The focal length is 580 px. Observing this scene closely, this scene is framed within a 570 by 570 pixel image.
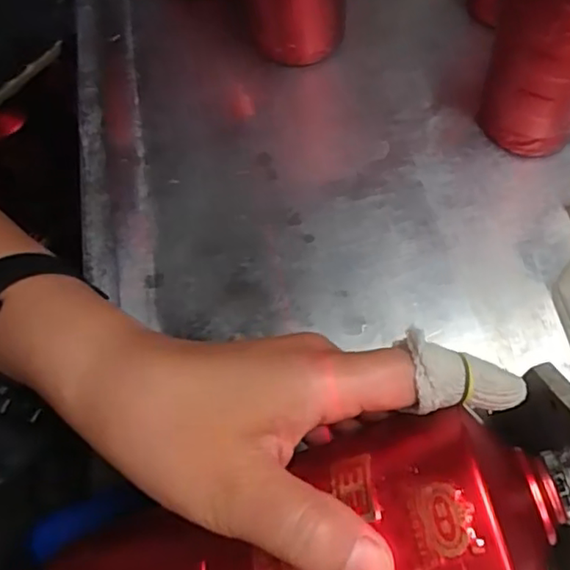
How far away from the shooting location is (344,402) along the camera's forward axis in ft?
0.721

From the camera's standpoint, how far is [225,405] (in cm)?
21.7

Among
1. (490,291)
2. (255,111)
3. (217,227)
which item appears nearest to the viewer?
(490,291)

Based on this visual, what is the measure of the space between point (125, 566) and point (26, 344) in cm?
9.6

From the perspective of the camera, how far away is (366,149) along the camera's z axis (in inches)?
16.64

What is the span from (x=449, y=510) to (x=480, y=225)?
237mm

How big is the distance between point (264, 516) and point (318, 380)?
0.149ft

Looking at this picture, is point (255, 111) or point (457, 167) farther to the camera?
point (255, 111)

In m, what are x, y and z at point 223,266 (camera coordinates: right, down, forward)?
(-0.039, -0.015, 0.403)

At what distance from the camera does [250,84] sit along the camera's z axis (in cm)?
46.9

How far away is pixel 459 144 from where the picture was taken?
16.53 inches

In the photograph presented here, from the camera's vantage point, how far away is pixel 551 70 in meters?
0.314

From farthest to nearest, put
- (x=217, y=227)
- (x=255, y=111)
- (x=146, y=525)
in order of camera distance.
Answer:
1. (x=255, y=111)
2. (x=217, y=227)
3. (x=146, y=525)

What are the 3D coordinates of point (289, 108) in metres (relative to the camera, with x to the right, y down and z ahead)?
(0.003, -0.143, 0.450)

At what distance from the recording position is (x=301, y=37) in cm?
42.7

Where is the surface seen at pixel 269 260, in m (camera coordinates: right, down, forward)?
(-0.009, -0.019, 0.400)

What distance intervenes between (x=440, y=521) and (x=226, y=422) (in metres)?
0.079

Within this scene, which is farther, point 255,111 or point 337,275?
point 255,111

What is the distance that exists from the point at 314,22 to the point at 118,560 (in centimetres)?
35.3

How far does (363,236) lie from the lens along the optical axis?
1.307 ft

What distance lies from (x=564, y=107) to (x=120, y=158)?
31.9 cm

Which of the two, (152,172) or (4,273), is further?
(152,172)

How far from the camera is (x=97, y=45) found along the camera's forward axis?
48.3cm
